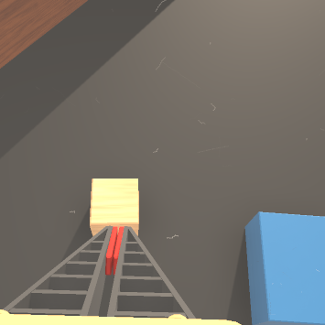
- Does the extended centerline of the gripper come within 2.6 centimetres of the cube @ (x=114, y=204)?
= no
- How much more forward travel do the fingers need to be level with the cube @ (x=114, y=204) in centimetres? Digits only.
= 16.8
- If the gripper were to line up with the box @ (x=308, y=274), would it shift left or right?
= right
